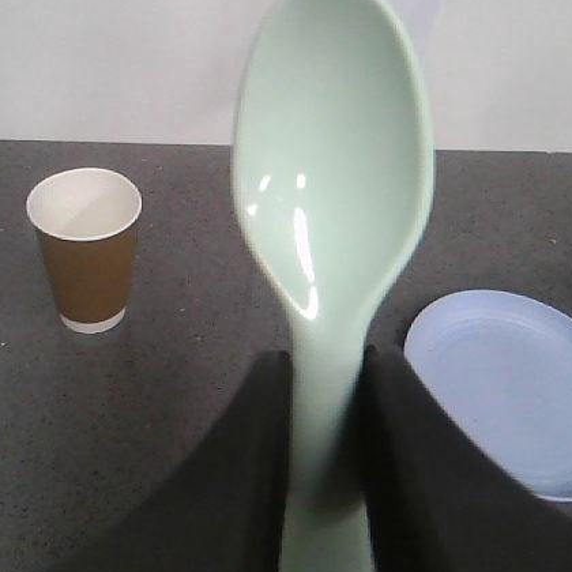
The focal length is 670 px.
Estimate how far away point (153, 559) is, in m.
0.06
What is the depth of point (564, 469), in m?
0.57
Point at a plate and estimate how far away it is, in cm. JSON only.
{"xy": [523, 379], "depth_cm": 63.4}
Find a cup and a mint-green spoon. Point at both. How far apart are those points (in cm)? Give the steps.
Cup: at (85, 209), depth ~ 59.0 cm
Mint-green spoon: at (332, 158), depth ~ 13.0 cm
Difference in the image plane ~ 20.8 cm
Depth difference = 59.0 - 13.0 = 46.0 cm
Straight-line distance = sqrt(difference in the image plane**2 + depth difference**2) = sqrt(20.8**2 + 46.0**2) = 50.5 cm
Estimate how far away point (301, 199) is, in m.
0.13
